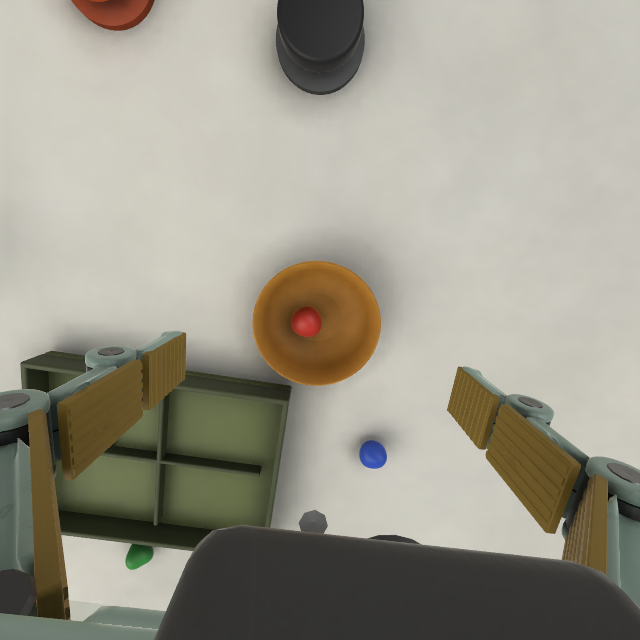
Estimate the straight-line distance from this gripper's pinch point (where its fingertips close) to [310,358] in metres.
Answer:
0.113

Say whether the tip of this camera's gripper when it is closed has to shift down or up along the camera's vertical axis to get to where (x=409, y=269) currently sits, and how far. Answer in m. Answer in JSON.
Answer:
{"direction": "up", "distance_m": 0.085}

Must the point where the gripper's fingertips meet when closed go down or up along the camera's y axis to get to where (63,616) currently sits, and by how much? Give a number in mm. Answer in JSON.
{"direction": "down", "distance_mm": 21}

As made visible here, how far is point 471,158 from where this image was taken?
28.7 centimetres

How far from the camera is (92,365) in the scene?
0.142 metres

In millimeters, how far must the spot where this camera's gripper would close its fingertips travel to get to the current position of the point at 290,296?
121

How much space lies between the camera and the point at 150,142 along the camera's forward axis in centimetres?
28.3

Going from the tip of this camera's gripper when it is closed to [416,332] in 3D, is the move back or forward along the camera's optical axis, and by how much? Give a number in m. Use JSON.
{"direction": "forward", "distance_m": 0.122}

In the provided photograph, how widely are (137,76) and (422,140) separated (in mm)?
262

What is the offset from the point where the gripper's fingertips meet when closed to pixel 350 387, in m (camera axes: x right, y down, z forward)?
(0.033, 0.040, 0.136)

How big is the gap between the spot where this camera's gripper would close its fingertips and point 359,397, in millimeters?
154

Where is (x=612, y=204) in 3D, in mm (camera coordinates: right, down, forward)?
(284, -112, 297)

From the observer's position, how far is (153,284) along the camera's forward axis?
0.312 meters

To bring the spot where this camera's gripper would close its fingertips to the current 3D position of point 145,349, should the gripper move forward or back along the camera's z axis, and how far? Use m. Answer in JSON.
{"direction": "back", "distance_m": 0.043}

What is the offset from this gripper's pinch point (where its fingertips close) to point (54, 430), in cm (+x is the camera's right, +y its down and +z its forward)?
(-10.1, 0.8, -8.6)

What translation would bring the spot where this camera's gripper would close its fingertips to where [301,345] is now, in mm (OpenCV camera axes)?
(-19, -8, 114)

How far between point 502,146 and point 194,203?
295 mm

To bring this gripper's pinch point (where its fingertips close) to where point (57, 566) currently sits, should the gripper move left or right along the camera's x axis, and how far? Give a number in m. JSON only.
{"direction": "left", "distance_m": 0.050}

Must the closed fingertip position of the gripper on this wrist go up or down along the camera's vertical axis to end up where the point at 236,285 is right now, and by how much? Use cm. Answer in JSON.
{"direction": "up", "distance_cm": 7.0}

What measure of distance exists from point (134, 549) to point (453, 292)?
0.468 metres
